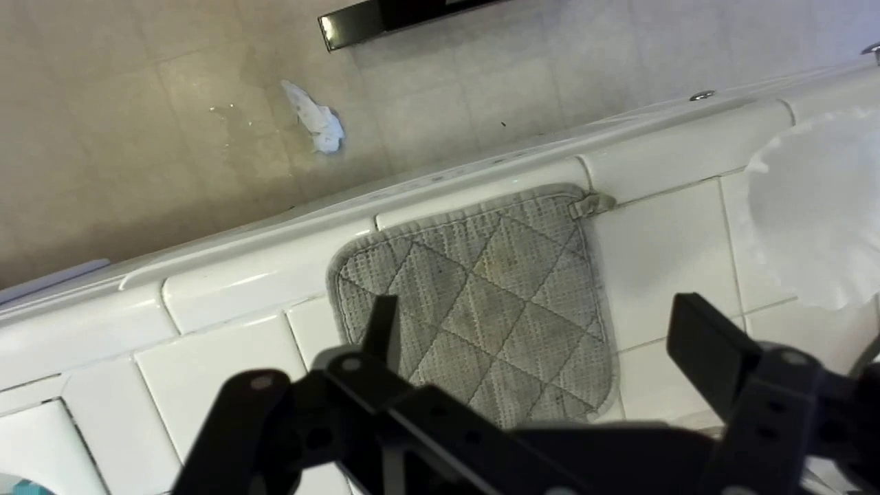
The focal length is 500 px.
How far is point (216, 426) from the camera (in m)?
0.094
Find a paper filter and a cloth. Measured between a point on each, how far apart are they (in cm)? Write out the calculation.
Paper filter: pixel (818, 213), depth ≈ 37.8 cm
Cloth: pixel (488, 296), depth ≈ 37.7 cm
Difference in the image plane ≈ 25.4 cm
Depth difference = 37.8 − 37.7 = 0.1 cm
Distance = √(difference in the image plane² + depth difference²) = √(25.4² + 0.1²) = 25.4 cm
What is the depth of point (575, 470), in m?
0.082
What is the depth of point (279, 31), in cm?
118.1
